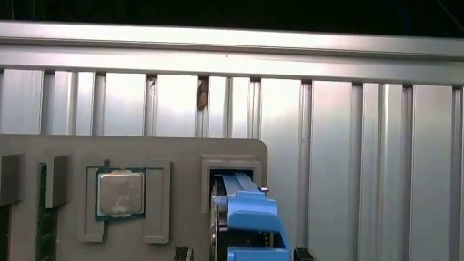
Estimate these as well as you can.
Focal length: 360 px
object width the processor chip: 0.032 meters
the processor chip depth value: 0.257 meters
